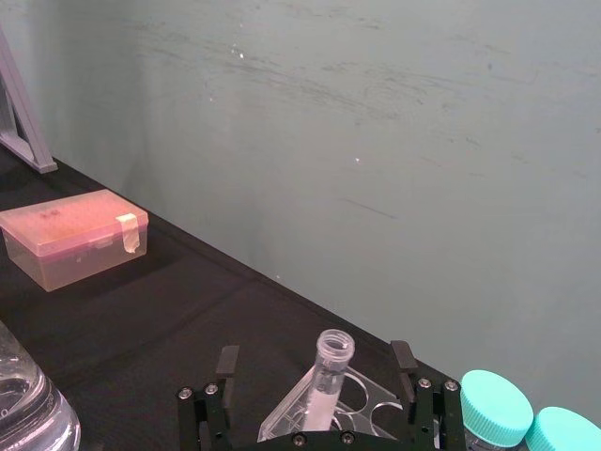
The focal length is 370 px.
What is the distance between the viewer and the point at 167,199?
1066 mm

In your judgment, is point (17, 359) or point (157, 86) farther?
point (157, 86)

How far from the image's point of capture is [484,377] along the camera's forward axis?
0.616ft

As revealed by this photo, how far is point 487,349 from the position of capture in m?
0.702

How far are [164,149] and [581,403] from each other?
41.91 inches

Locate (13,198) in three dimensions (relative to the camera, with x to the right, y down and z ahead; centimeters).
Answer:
(-38.4, -3.7, 49.2)

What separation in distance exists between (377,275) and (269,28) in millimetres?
545

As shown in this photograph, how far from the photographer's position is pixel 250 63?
0.774 meters

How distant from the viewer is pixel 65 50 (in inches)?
43.16

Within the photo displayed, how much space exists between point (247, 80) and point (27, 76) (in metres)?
0.970

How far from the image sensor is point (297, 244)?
866 millimetres

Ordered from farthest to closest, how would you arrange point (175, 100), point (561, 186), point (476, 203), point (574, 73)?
point (175, 100), point (476, 203), point (561, 186), point (574, 73)

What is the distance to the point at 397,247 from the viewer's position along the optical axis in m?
0.731

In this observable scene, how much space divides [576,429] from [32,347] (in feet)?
1.217

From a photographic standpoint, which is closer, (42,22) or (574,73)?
(574,73)

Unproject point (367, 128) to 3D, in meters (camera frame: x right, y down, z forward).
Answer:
(0.127, -0.182, 0.685)

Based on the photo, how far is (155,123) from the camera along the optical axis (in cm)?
98.7
